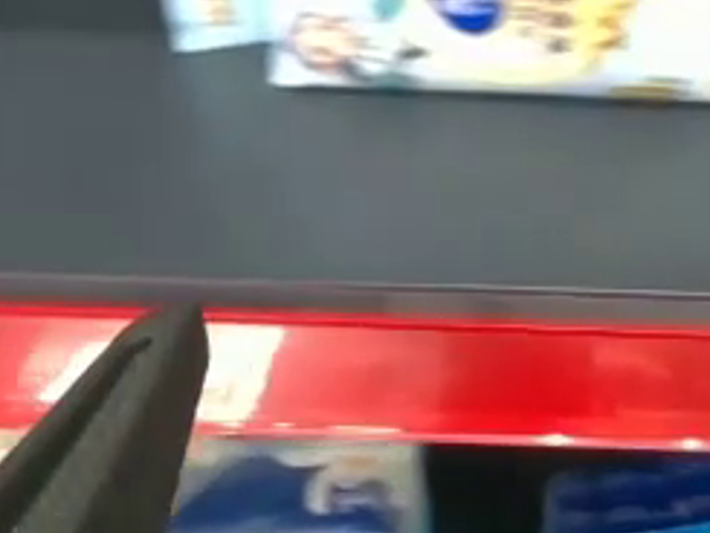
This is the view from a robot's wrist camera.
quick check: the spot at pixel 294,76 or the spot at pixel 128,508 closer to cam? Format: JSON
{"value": "spot at pixel 128,508"}
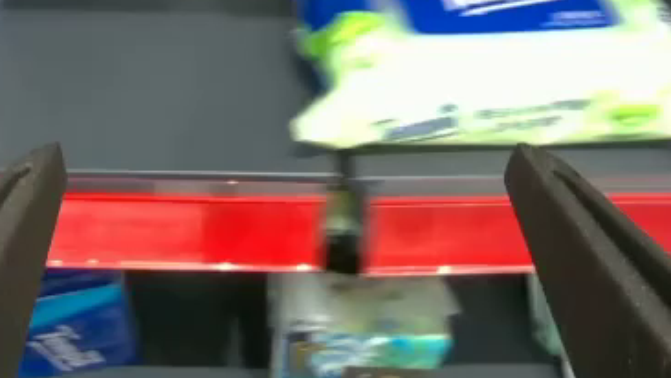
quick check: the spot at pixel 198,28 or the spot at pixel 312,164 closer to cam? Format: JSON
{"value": "spot at pixel 312,164"}
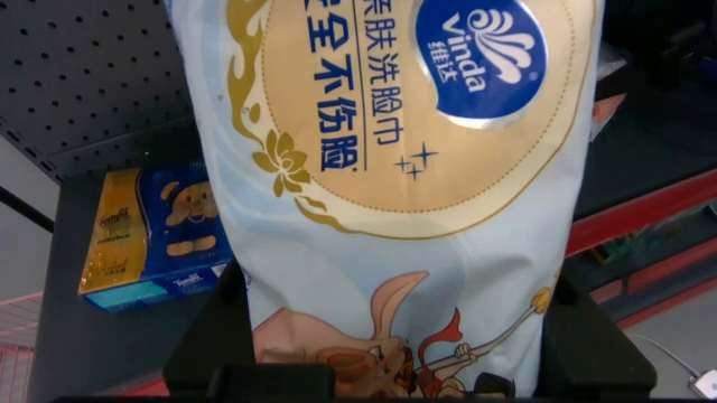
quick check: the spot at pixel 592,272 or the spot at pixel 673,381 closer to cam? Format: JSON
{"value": "spot at pixel 592,272"}
